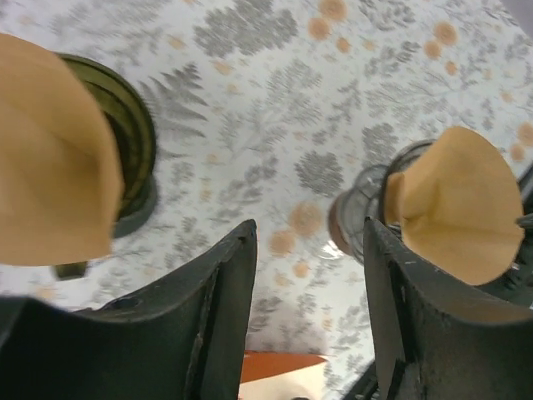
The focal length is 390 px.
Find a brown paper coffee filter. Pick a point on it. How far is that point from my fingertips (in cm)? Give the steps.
Where the fingertips would meet: at (308, 231), depth ~ 14.9 cm
Brown paper coffee filter: at (53, 160), depth ~ 23.6 cm
Ahead = object depth - fingertip depth = 23.6 - 14.9 = 8.7 cm
Right of the fingertips ~ -15.6 cm
Down from the fingertips ~ -3.1 cm
Distance = sqrt(ahead**2 + right**2 + down**2) = sqrt(8.7**2 + (-15.6)**2 + (-3.1)**2) = 18.1 cm
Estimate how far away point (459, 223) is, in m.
0.312
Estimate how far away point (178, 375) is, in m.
0.061
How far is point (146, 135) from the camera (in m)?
0.228
